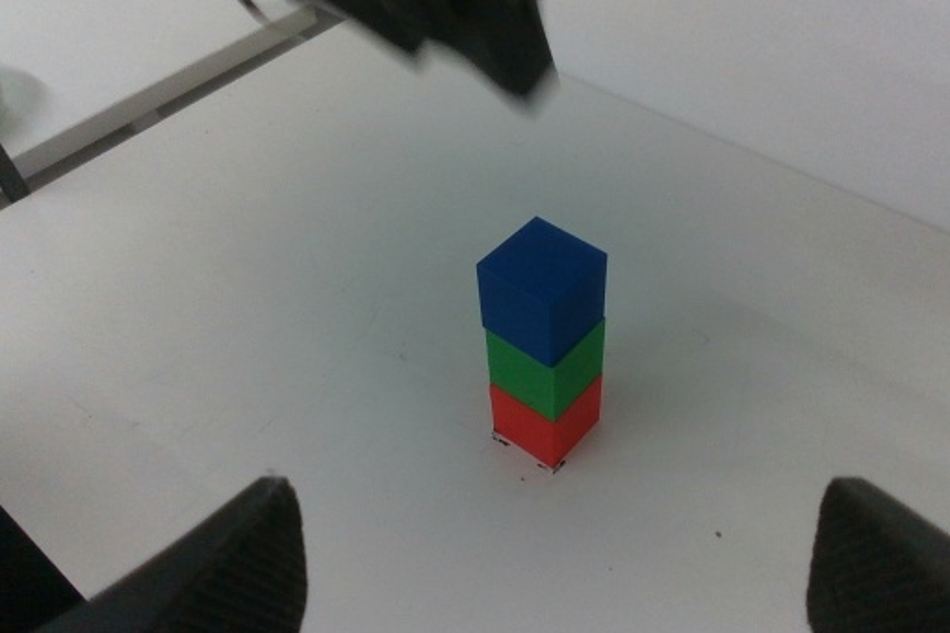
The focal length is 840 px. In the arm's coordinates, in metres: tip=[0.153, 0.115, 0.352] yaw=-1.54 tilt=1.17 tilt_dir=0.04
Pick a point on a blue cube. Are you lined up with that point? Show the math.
Blue cube: pixel (542, 273)
Spot straight below the gripper: below the image
Error right in the image ≈ 0.007 m
Error up in the image ≈ 0.267 m
Image right, in the arm's axes = (cos(yaw), sin(yaw)) = (cos(-1.54), sin(-1.54)) = (0.031, -1.000)
Image up, in the arm's axes = (-sin(yaw), cos(yaw)) = (1.000, 0.031)
Move = error right × image right + error up × image up = 0.007 × (0.031, -1.000) + 0.267 × (1.000, 0.031) = (0.267, 0.001) m
Goal = tip + move = (0.153, 0.115) + (0.267, 0.001) = (0.420, 0.116) m
Length of the move = √(0.267² + 0.001²) = 0.267 m
Lined up (within 0.02 m)? 0.267 ≥ 0.02, so no
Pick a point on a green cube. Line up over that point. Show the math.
Green cube: pixel (546, 387)
Spot straight below the gripper: below the image
Error right in the image ≈ 0.009 m
Error up in the image ≈ 0.253 m
Image right, in the arm's axes = (cos(yaw), sin(yaw)) = (cos(-1.54), sin(-1.54)) = (0.031, -1.000)
Image up, in the arm's axes = (-sin(yaw), cos(yaw)) = (1.000, 0.031)
Move = error right × image right + error up × image up = 0.009 × (0.031, -1.000) + 0.253 × (1.000, 0.031) = (0.253, -0.001) m
Goal = tip + move = (0.153, 0.115) + (0.253, -0.001) = (0.406, 0.114) m
Length of the move = √(0.253² + (-0.001)²) = 0.253 m
Lined up already (within 0.02 m)? 0.253 ≥ 0.02, so no
